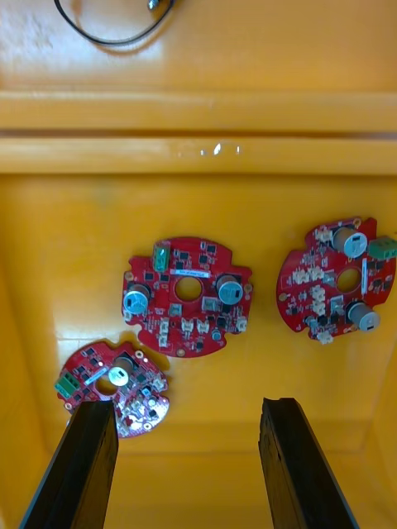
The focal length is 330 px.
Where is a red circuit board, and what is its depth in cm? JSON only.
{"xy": [295, 306], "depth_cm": 22.9}
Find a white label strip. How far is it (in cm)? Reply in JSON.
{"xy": [99, 374], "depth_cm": 26.3}
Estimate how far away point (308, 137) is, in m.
0.140
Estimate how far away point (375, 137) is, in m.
0.140
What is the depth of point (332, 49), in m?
0.182
